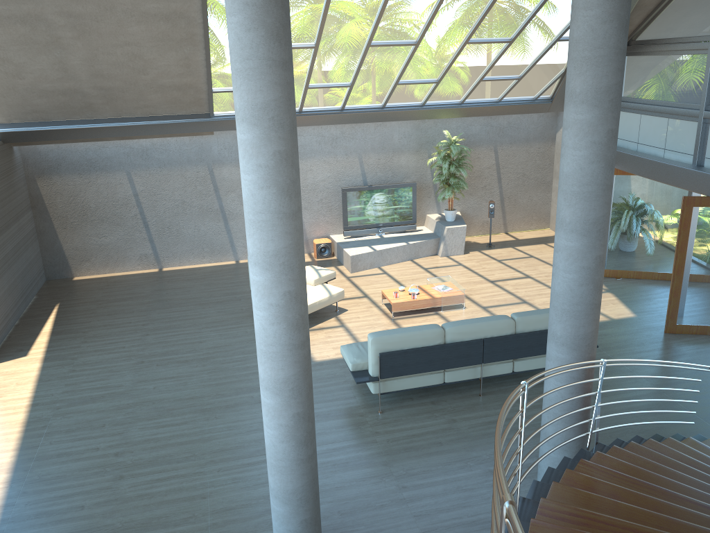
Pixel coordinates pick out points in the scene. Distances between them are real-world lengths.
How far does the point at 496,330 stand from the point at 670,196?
17.2 feet

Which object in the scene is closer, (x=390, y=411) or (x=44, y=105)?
(x=390, y=411)

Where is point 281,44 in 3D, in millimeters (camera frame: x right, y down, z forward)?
(-432, -1308, 3630)

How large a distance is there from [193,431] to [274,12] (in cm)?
478

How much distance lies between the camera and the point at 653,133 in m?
9.58

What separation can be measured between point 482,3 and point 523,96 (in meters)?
3.65

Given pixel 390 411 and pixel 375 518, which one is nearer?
pixel 375 518

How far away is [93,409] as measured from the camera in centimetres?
729

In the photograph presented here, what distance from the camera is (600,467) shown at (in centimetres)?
435

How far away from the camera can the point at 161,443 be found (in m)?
6.57

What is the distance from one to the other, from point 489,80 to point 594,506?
852 cm

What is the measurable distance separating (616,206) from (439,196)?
336 cm

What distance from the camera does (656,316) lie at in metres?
9.32

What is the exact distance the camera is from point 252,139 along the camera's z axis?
375 cm

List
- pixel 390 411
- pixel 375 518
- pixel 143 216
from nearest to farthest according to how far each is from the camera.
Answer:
1. pixel 375 518
2. pixel 390 411
3. pixel 143 216

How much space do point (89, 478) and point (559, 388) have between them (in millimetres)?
4608

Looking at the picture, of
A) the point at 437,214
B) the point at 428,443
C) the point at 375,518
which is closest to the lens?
the point at 375,518

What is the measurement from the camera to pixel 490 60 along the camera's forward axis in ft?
32.9

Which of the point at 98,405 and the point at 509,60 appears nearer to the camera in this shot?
the point at 98,405

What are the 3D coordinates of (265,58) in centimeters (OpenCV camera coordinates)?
(-52, -122, 360)

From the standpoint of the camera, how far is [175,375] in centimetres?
801

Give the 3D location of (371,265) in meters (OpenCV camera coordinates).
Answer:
(0.33, -0.02, 11.87)

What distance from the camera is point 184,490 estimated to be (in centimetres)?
583
